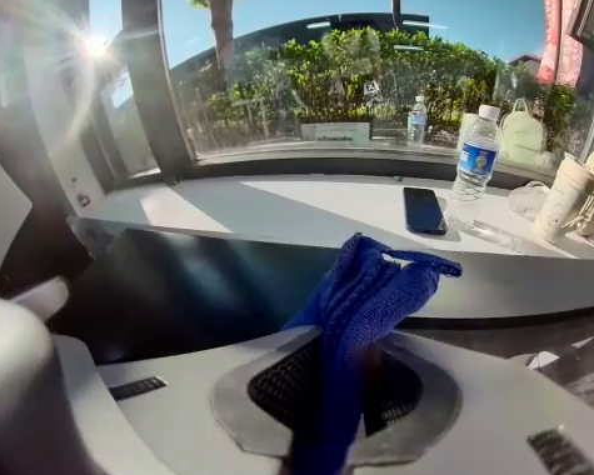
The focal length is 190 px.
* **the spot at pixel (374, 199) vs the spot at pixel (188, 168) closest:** spot at pixel (374, 199)
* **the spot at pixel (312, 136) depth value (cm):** 60.4
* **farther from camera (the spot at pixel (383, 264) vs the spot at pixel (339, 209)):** spot at pixel (339, 209)
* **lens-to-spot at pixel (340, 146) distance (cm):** 58.9
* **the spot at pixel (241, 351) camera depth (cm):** 7.6
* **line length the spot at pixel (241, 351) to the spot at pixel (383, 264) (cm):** 8.1
